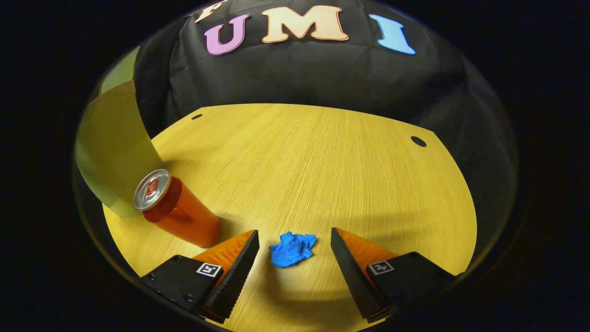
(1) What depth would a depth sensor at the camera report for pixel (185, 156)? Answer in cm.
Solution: 28.8cm
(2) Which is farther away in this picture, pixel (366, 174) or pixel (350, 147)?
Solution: Pixel (350, 147)
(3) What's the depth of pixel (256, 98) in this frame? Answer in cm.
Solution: 58.1cm
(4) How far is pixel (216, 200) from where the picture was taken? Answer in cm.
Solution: 20.5cm
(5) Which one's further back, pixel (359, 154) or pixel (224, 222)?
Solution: Pixel (359, 154)
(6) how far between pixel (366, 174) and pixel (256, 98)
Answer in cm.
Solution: 61.2cm
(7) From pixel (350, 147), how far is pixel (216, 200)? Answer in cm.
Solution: 26.1cm
